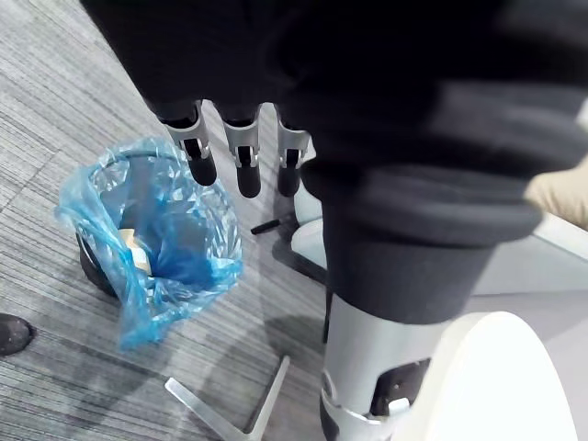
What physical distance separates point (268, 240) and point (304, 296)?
0.21 meters

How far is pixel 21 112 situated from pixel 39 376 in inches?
19.14

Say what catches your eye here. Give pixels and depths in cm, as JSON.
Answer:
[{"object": "dark ribbed cover", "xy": [368, 111], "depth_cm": 5.6}]

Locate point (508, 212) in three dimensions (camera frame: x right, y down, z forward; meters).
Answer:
(0.045, -0.003, 0.060)

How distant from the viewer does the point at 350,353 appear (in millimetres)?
82

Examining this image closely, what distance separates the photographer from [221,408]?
0.63 meters

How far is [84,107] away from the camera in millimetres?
597

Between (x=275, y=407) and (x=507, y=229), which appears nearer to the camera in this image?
(x=507, y=229)

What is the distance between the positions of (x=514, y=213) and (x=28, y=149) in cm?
74.1

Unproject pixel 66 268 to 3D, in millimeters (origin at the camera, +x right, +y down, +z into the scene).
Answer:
(-433, 74, 513)

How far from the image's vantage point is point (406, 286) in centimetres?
6.8

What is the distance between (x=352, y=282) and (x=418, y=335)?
0.02m

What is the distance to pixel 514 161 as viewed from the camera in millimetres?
54

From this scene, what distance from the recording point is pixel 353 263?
2.80 inches

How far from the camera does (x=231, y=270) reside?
0.46m

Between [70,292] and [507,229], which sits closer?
[507,229]

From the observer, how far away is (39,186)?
0.52m
